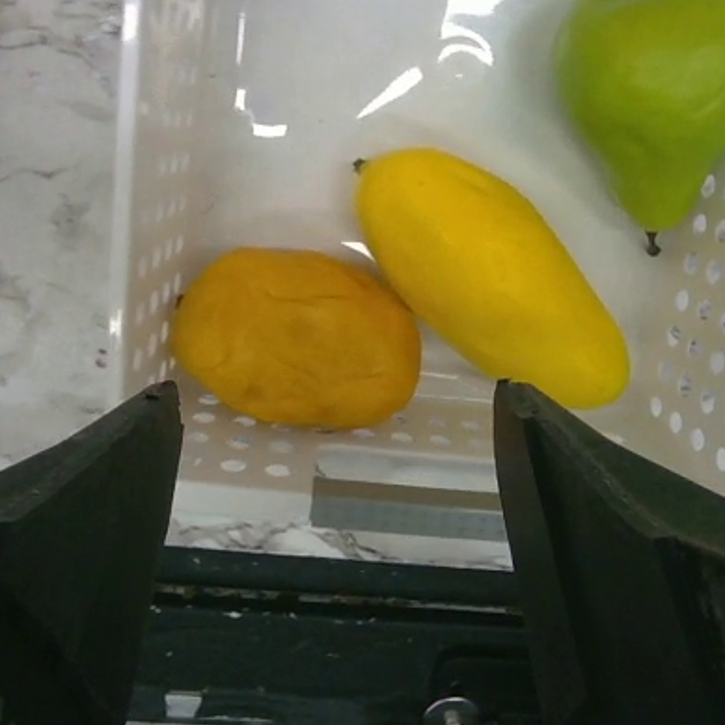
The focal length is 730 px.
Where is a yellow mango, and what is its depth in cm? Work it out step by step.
Location: (461, 245)
Opposite edges: (373, 159), (614, 400)
Size in pixels = √((614 - 373)² + (400 - 159)²) = 341 px
Real size ≈ 12.1 cm
Distance from the camera = focal length × real size / size in pixels = 730 × 12.1 / 341 = 25.9 cm
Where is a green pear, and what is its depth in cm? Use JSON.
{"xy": [664, 45], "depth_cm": 21.7}
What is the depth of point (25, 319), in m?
0.296
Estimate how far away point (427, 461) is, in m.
0.259
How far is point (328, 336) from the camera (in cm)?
24.5
